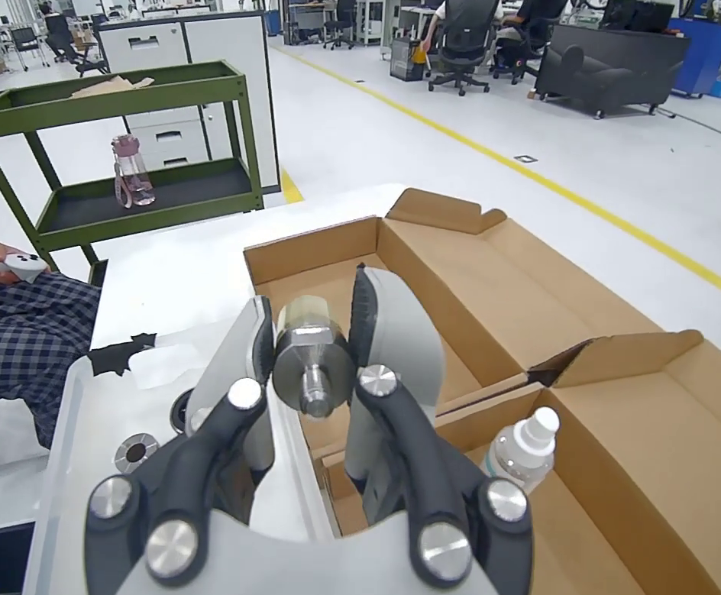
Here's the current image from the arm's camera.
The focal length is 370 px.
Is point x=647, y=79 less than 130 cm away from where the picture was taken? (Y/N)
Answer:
N
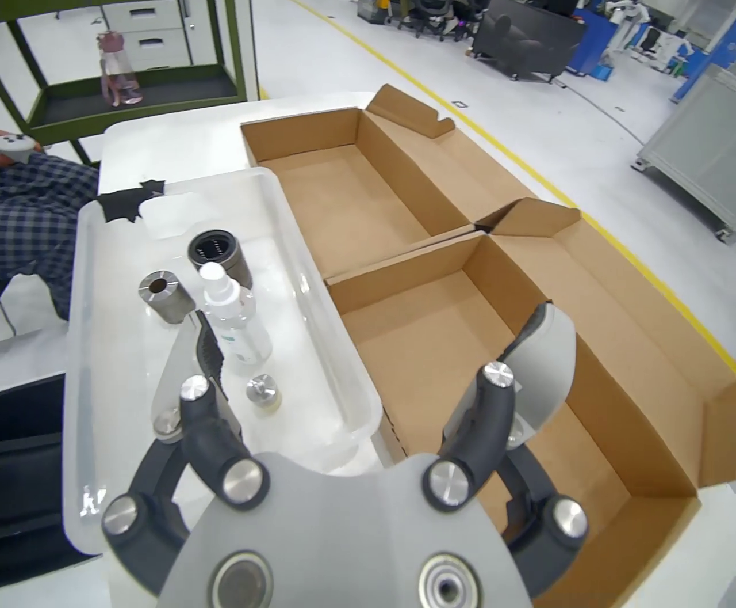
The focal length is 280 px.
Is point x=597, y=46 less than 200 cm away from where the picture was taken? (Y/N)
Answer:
N
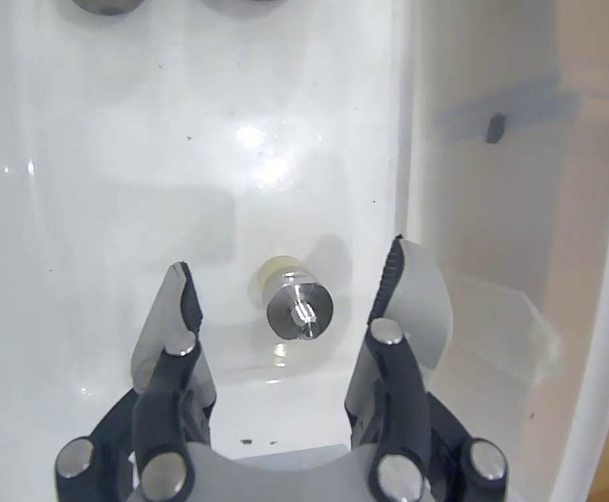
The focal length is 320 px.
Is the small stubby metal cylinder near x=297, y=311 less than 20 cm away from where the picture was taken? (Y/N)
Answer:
Y
